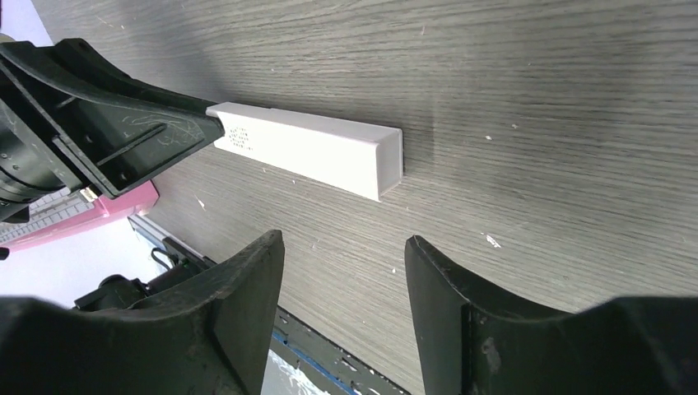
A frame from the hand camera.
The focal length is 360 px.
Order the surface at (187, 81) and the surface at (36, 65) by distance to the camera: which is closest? the surface at (36, 65)
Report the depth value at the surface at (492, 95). approx. 14 centimeters
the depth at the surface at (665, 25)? approx. 10 centimeters
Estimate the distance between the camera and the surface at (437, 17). approx. 14 centimeters
